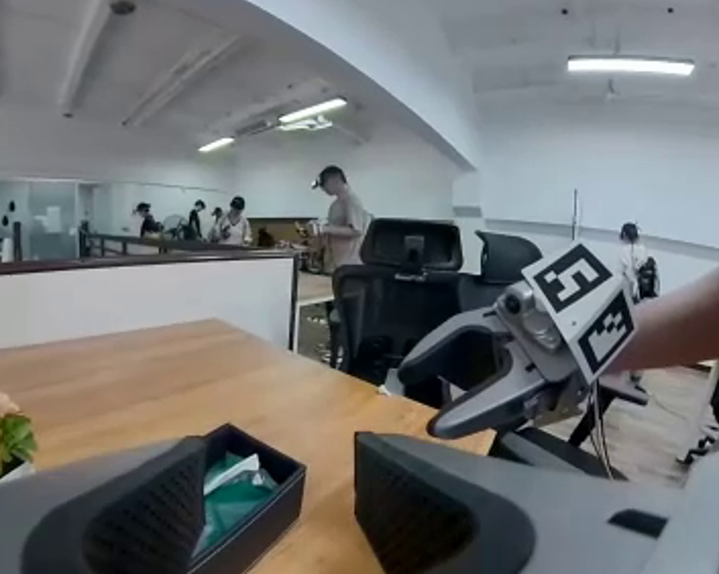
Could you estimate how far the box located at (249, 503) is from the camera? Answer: About 26.1 cm.
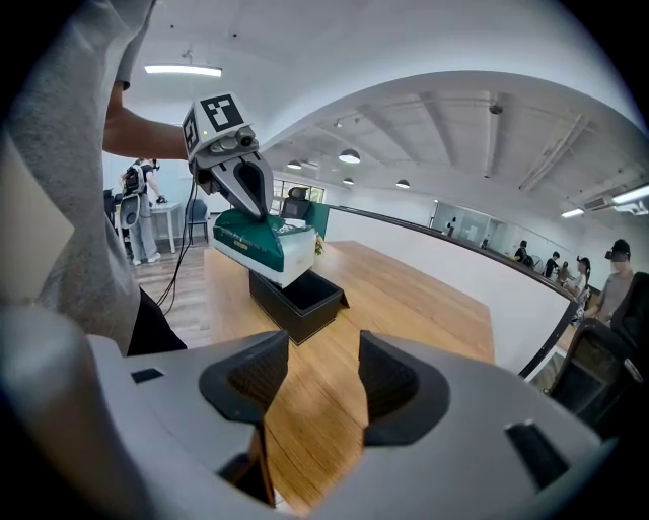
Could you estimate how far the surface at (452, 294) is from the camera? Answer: About 63.1 cm.
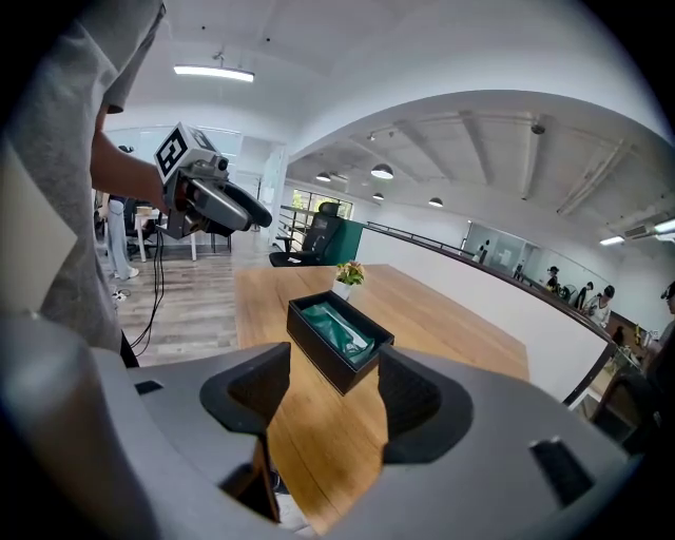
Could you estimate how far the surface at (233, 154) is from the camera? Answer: About 255.1 cm.
